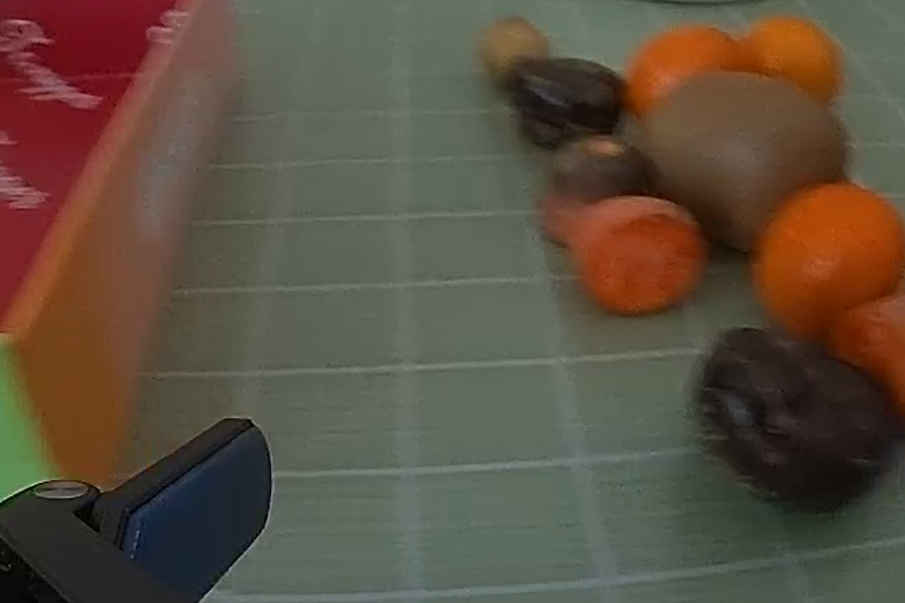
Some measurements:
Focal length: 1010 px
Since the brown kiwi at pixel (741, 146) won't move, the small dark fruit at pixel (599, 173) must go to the right in the image to meet it.
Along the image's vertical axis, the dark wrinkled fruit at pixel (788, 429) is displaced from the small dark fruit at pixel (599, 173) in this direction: down.
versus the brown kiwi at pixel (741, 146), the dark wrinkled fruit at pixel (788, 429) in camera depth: closer
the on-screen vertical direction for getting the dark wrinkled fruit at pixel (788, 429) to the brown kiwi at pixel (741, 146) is up
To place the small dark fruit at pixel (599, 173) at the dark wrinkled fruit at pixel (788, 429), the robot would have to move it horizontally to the right in the image.
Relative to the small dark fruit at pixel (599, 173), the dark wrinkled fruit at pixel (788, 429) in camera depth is closer.
